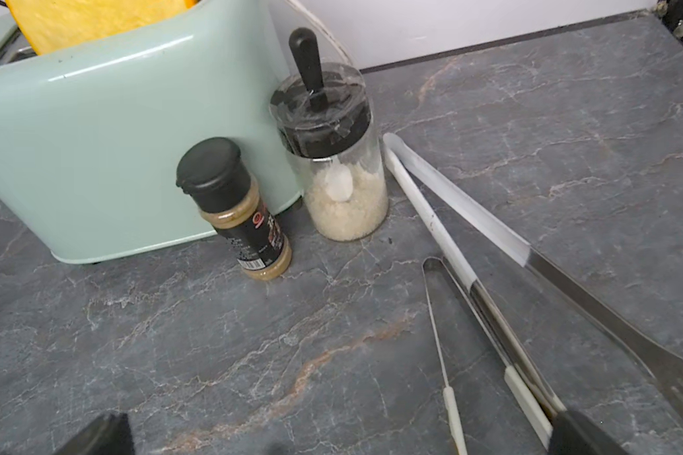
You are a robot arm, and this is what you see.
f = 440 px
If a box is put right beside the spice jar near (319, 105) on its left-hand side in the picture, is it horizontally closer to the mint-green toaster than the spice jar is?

yes

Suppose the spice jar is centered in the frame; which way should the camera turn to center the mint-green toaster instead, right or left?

left

